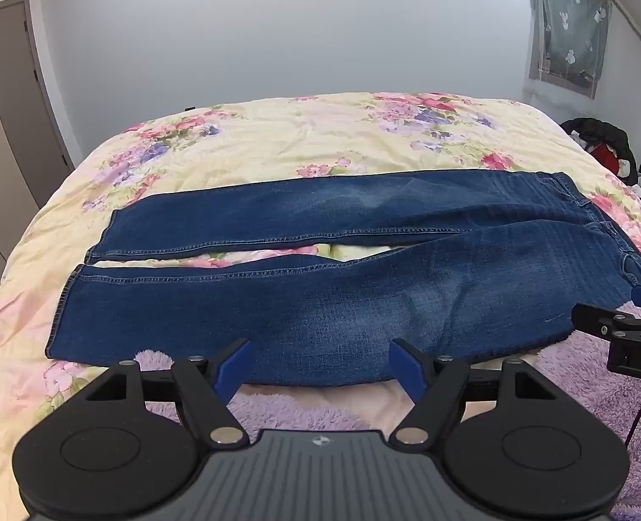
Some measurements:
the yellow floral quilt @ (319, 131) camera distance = 76 cm
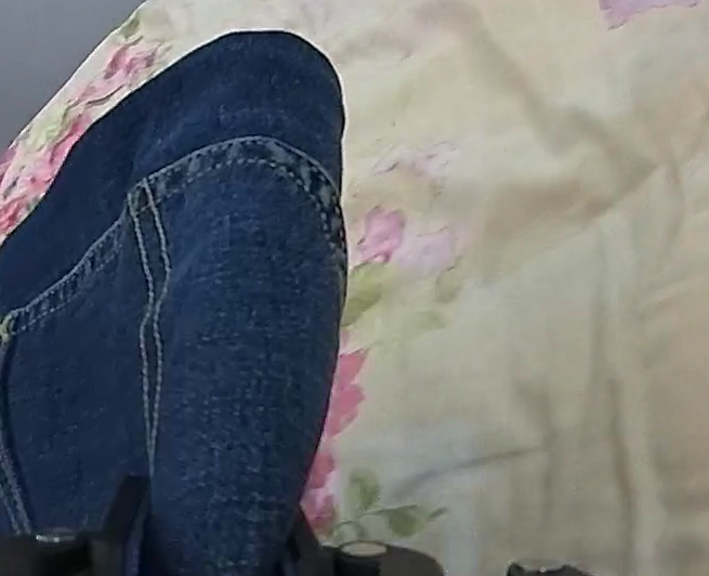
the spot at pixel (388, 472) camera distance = 36 cm
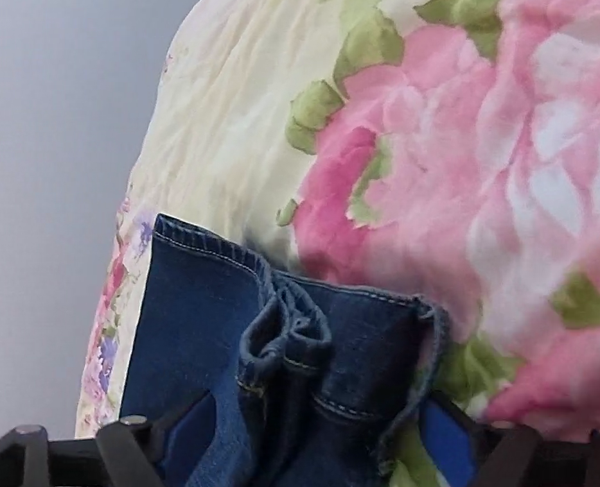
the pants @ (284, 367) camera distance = 15 cm
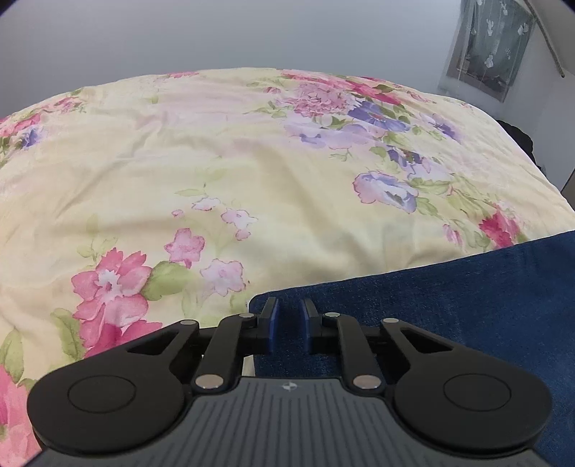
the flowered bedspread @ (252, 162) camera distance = 27 cm
